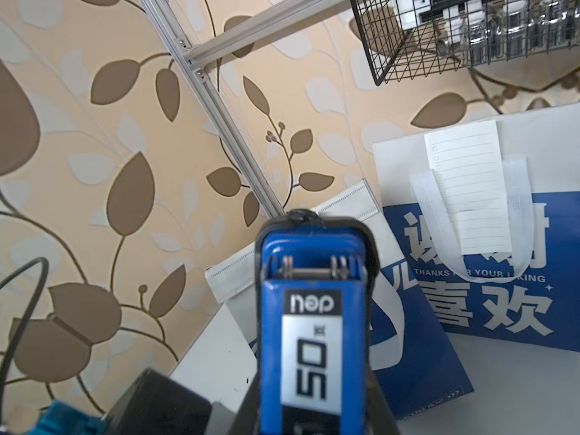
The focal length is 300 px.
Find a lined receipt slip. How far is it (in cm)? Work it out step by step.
Location: (463, 149)
Endpoints: (459, 125), (479, 253)
Apparent span = √((479 - 459)² + (253 - 125)²) = 130 px
Real span ≈ 13.7 cm
Distance = focal length × real span / apparent span = 300 × 13.7 / 130 = 31.6 cm
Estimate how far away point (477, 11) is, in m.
0.241
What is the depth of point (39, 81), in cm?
48.9
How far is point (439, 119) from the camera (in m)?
0.479
